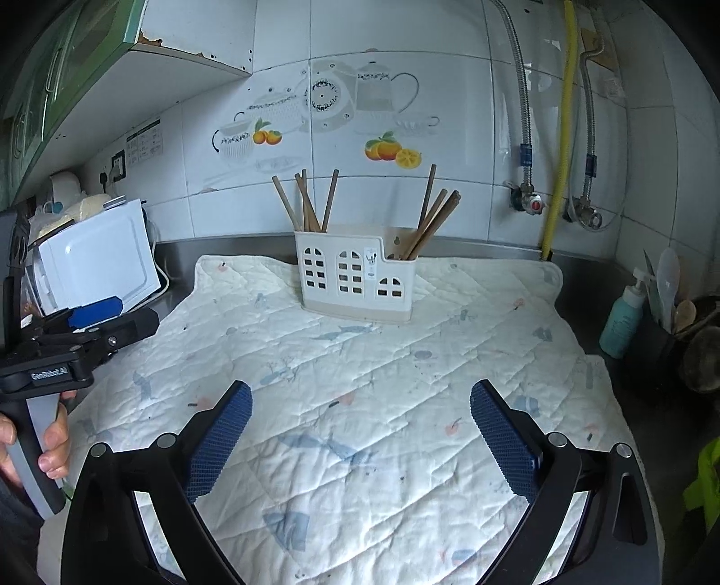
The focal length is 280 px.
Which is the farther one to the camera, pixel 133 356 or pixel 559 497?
pixel 133 356

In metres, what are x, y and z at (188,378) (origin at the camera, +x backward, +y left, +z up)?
(-0.324, 0.238, -0.101)

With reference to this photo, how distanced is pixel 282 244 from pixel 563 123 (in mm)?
579

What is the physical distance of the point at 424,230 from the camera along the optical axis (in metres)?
0.349

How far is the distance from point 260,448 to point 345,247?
0.292 metres

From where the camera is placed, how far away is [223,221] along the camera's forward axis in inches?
21.78

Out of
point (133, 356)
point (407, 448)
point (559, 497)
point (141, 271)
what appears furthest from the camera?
point (141, 271)

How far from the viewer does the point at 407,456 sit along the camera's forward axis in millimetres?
236

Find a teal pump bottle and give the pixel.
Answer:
(623, 314)

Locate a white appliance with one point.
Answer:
[99, 260]

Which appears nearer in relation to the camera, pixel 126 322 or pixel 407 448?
pixel 126 322

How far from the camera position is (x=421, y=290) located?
50.9 cm

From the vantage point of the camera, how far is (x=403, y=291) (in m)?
0.420

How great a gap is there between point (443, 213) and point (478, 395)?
0.267 m

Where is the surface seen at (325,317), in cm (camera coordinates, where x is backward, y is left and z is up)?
(-46.5, 5.7, -2.0)

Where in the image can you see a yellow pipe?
(565, 126)

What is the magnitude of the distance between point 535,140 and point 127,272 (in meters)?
0.887

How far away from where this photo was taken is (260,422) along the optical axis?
0.273 meters

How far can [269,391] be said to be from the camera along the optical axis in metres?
0.315

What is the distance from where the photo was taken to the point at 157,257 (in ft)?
2.000
